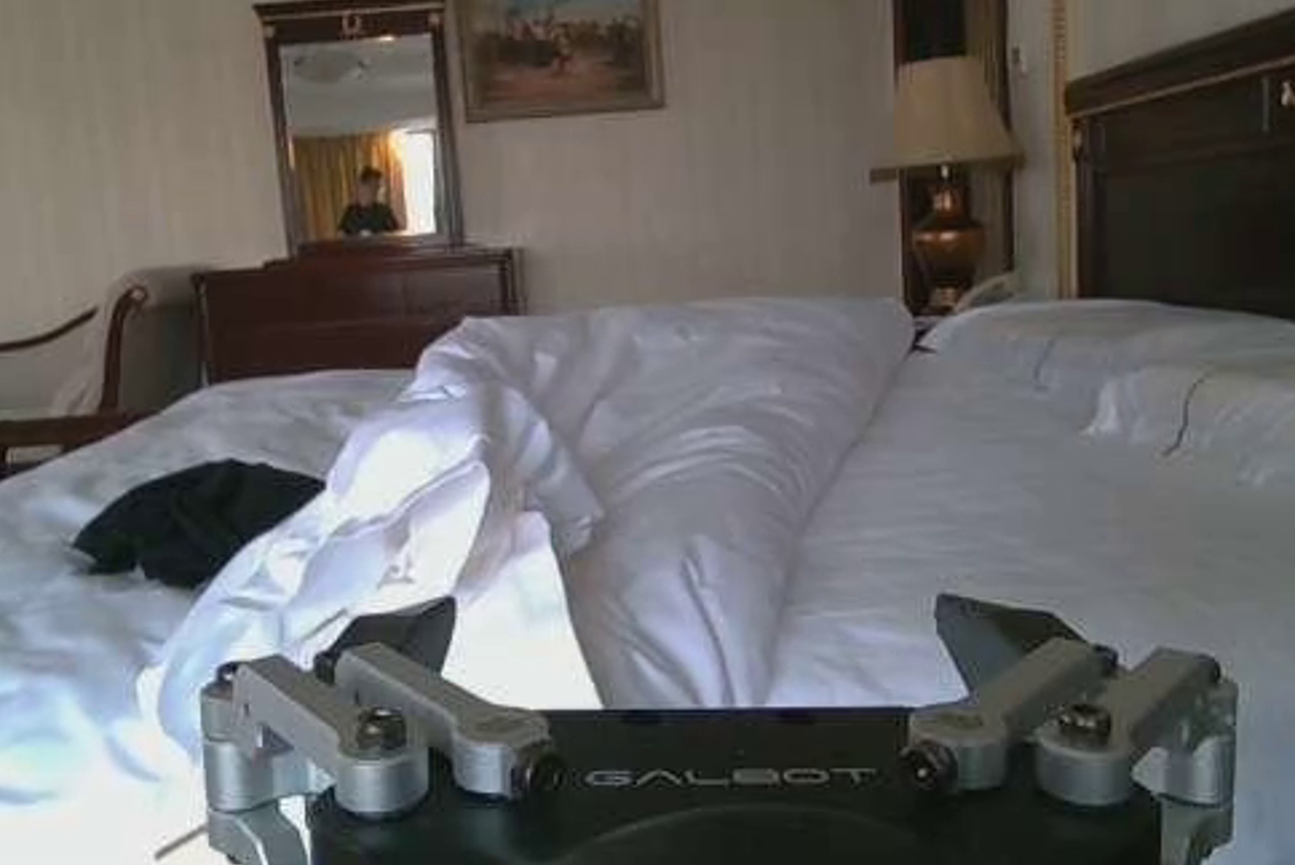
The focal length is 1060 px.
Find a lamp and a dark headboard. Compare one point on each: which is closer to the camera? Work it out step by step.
Lamp: at (948, 127), depth ≈ 291.8 cm
Dark headboard: at (1234, 188), depth ≈ 195.6 cm
Compare the depths: 195.6 < 291.8
Closer: dark headboard
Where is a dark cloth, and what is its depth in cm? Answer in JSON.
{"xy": [175, 528], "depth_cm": 100.4}
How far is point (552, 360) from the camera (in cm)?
112.1
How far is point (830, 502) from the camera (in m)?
1.257
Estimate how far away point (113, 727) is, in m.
0.732
